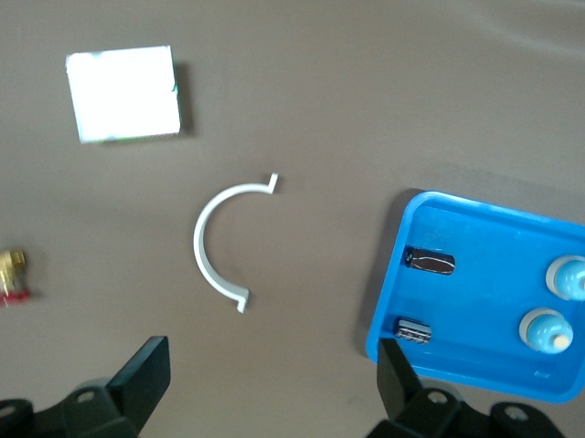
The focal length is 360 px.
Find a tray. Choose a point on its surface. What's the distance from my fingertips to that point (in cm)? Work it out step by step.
Where the fingertips would meet: at (273, 356), depth: about 16.4 cm
Tray: at (503, 246), depth: about 51.1 cm
Ahead = object depth - fingertip depth = 51.1 - 16.4 = 34.7 cm
Right of the fingertips: about 31.2 cm
Down from the fingertips: about -2.7 cm
Total distance = sqrt(ahead^2 + right^2 + down^2) = sqrt(34.7^2 + 31.2^2 + (-2.7)^2) = 46.7 cm
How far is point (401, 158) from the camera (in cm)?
49.0
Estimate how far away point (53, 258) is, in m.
0.512
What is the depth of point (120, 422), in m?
0.086
